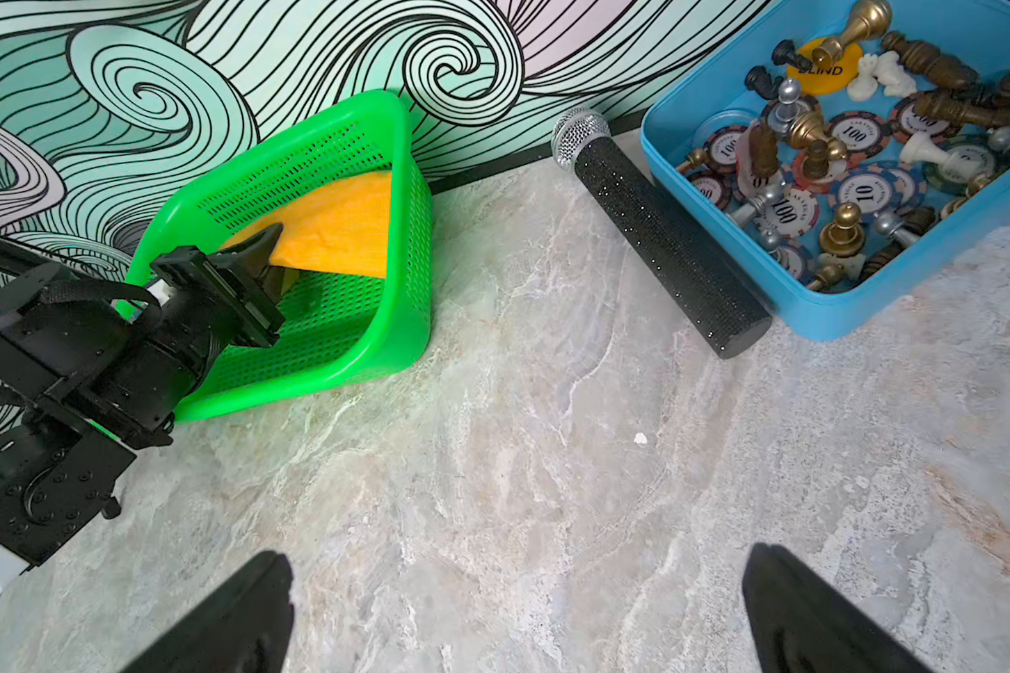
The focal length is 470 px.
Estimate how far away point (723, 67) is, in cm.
34.1
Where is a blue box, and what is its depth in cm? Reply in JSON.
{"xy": [835, 311], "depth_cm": 25.2}
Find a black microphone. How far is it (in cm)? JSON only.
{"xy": [669, 244], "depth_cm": 31.3}
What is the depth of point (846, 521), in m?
0.254
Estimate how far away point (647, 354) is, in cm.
33.0
